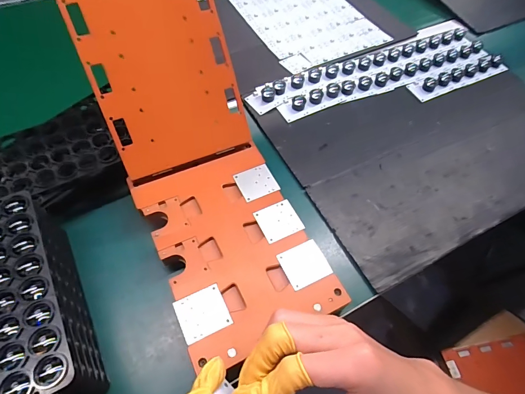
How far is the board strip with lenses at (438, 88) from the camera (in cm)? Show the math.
Endpoints: (413, 94), (502, 60)
Physical span ~ 16.9 cm
Span in the image = sqrt((502 - 413)**2 + (94 - 60)**2) = 95 px
Focal length ~ 340 px
Depth = focal length * physical span / span in the image = 340 * 16.9 / 95 = 60.5 cm
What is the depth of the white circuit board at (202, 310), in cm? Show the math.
Endpoints: (179, 324), (225, 303)
Physical span ~ 5.1 cm
Span in the image = sqrt((225 - 179)**2 + (324 - 303)**2) = 51 px
Depth = focal length * physical span / span in the image = 340 * 5.1 / 51 = 34.0 cm
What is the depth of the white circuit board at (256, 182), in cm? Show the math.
Endpoints: (239, 189), (273, 176)
Physical span ~ 4.6 cm
Span in the image = sqrt((273 - 239)**2 + (189 - 176)**2) = 36 px
Depth = focal length * physical span / span in the image = 340 * 4.6 / 36 = 43.4 cm
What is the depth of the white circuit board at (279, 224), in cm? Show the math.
Endpoints: (260, 229), (296, 213)
Physical span ~ 4.7 cm
Span in the image = sqrt((296 - 260)**2 + (229 - 213)**2) = 39 px
Depth = focal length * physical span / span in the image = 340 * 4.7 / 39 = 41.0 cm
